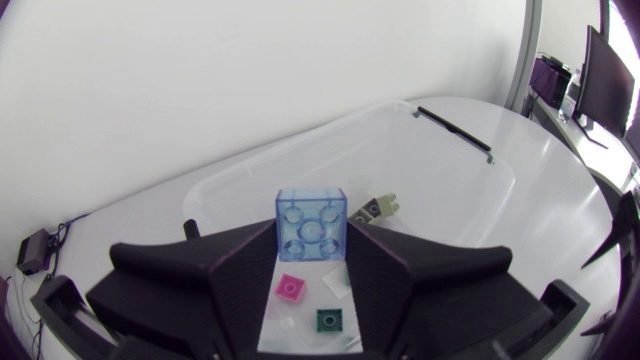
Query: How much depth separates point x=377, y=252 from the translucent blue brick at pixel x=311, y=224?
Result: Approximately 1.5 inches.
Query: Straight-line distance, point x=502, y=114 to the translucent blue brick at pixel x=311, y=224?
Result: That's roughly 33.5 inches.
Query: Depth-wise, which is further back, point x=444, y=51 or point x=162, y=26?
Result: point x=444, y=51
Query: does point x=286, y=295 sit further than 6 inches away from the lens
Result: Yes.
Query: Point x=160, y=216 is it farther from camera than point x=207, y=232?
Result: Yes.
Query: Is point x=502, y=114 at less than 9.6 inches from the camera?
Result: No.
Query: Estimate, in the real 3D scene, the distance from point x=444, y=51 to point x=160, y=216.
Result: Straight line: 36.4 inches.
